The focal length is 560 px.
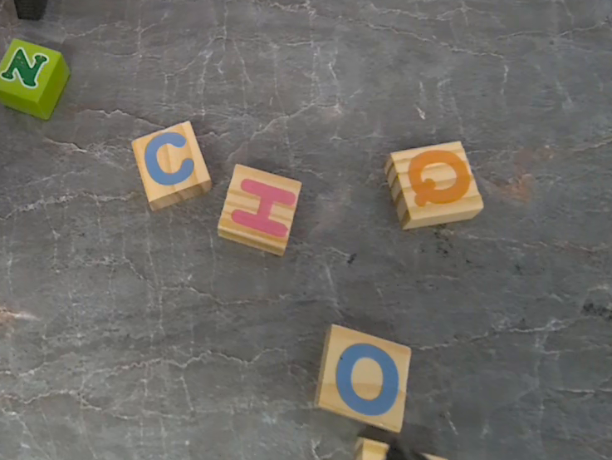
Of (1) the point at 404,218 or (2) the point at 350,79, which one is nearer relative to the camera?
(1) the point at 404,218

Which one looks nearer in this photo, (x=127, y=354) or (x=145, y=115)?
(x=127, y=354)

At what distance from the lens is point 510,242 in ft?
0.91

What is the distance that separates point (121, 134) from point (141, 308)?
0.267ft

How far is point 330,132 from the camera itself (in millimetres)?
280

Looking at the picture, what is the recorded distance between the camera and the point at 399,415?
0.23m

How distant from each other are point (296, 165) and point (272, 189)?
0.03 meters

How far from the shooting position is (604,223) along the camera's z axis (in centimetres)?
28.5

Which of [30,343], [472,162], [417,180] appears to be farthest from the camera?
[472,162]

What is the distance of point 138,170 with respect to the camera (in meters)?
0.26

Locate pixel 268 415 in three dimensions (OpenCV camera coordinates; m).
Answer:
(-0.017, 0.069, 0.240)

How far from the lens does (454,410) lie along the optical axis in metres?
0.25

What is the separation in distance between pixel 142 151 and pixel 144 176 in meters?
0.01

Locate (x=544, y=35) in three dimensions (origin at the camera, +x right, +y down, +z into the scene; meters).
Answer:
(0.110, -0.090, 0.311)

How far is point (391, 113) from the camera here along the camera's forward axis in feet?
0.94

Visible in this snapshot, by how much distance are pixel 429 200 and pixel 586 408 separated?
3.54 inches

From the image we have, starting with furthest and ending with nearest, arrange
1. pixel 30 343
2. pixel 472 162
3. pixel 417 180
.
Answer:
1. pixel 472 162
2. pixel 417 180
3. pixel 30 343

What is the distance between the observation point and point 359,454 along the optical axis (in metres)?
0.23

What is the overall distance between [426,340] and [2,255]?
0.618 feet

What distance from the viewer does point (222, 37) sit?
0.942 feet

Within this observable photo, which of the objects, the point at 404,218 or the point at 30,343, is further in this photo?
the point at 404,218

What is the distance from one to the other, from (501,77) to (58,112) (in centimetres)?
21.6

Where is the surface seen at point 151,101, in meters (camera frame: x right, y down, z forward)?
(-0.077, -0.061, 0.271)
